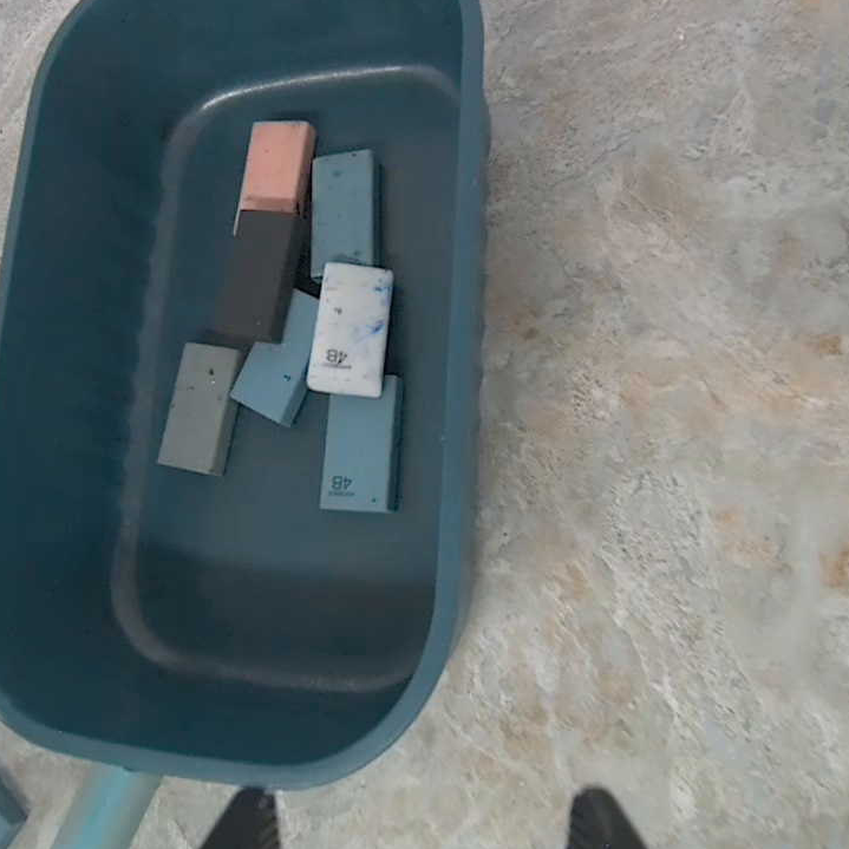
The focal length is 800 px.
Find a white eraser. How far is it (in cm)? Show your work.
Pixel: (357, 289)
Endpoints: (343, 393), (357, 265)
Apparent size = sqrt((357 - 343)^2 + (393 - 265)^2) = 129 px
Physical size ≈ 4.5 cm
Distance from the camera = focal length * physical size / apparent size = 800 * 4.5 / 129 = 27.9 cm
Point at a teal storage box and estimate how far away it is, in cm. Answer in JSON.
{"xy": [208, 629], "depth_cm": 28.7}
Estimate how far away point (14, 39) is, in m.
0.385
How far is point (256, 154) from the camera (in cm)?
31.1
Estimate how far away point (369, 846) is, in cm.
25.9
